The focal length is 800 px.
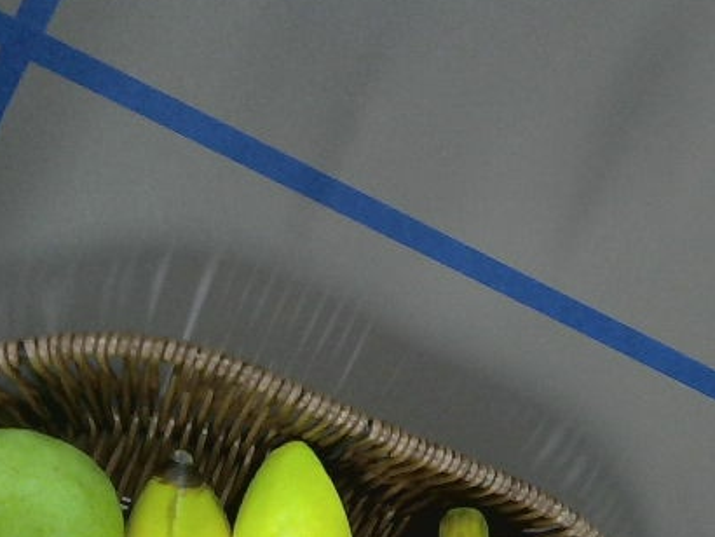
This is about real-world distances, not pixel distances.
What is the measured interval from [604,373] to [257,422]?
0.131 meters

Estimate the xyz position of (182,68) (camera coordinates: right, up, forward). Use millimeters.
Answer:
(-57, 65, 258)

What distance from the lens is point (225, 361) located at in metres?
0.232

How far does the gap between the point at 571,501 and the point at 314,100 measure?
17.7 cm

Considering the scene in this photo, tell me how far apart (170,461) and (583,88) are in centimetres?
18.7

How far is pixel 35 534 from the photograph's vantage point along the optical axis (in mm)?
210

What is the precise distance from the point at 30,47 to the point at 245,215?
87 mm

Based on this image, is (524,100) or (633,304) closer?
(524,100)

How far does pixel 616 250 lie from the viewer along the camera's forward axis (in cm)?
29.5

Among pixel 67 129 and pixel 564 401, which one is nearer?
pixel 67 129

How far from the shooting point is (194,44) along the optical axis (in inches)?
10.11

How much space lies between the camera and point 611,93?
28.5 cm

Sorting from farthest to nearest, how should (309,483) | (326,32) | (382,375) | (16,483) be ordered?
(382,375) → (326,32) → (309,483) → (16,483)

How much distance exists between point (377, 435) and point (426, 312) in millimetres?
59

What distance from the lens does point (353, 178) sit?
0.274 m

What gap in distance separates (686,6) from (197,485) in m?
0.231

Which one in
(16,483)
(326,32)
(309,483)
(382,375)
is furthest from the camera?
(382,375)

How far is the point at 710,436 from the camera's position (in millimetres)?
315

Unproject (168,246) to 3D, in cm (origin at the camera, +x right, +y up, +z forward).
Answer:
(-6.3, 0.7, 26.7)

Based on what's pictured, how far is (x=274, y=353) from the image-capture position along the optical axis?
0.919ft

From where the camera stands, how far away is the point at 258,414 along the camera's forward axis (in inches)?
9.96

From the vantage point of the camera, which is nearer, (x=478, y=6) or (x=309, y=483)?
(x=309, y=483)

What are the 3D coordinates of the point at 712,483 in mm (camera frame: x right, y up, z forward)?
(136, -82, 319)
